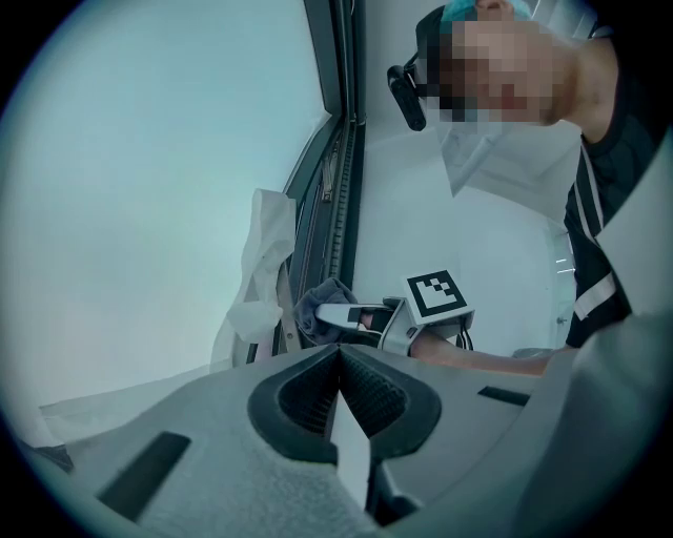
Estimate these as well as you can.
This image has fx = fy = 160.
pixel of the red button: not visible
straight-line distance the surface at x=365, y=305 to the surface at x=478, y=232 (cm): 49.1
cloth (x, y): x=314, y=306
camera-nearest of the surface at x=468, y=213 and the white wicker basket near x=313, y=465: no white wicker basket in view
